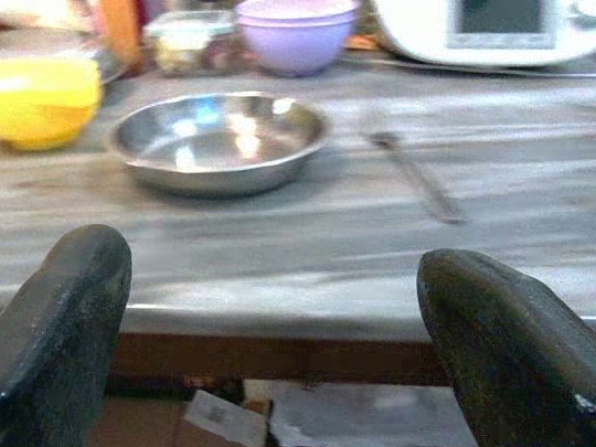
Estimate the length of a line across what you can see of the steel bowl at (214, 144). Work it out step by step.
Actual size ≈ 15.3 cm
Edge pixels: (112, 147), (326, 142)
Apparent size = √((326 - 112)² + (147 - 142)²) = 214 px
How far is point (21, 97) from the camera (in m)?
0.355
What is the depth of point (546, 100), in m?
0.466
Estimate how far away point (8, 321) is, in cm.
6.4
